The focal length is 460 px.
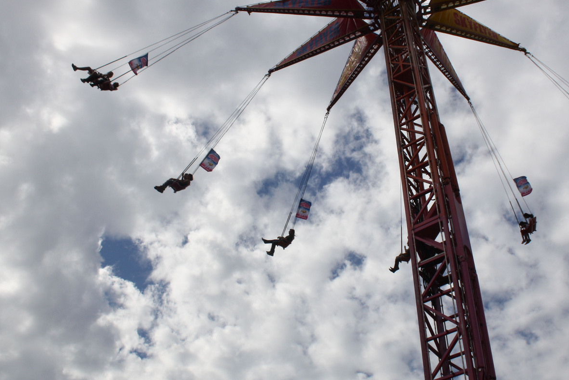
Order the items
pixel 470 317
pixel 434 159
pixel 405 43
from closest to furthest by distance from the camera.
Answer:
pixel 470 317 → pixel 434 159 → pixel 405 43

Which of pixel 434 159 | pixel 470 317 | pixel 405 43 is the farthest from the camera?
pixel 405 43

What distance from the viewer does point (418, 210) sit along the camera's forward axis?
16.8 metres

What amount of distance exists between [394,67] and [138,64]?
35.9 ft

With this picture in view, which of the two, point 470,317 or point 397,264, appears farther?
point 397,264

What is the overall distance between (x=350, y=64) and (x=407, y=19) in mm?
4512

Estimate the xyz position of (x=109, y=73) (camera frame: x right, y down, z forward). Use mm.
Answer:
(-6459, -4311, 17288)

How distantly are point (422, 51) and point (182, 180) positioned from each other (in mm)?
11592

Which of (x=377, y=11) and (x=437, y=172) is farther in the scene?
(x=377, y=11)

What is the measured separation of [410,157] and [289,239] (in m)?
5.99

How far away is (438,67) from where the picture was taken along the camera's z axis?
22435 mm

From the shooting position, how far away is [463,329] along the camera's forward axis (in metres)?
13.3

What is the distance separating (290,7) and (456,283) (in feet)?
45.2

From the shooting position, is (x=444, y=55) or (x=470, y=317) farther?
(x=444, y=55)

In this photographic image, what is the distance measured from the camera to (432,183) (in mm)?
15996

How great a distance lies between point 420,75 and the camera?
18212 mm

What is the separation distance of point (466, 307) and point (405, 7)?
43.4 ft

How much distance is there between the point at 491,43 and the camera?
2131cm

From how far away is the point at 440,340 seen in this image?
46.3 ft

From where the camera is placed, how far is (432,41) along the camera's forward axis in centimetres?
2216

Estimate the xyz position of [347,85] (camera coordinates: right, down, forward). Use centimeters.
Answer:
(323, -534, 2321)

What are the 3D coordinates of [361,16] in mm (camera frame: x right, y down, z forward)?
(3624, -8199, 21201)

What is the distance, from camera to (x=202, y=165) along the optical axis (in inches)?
758
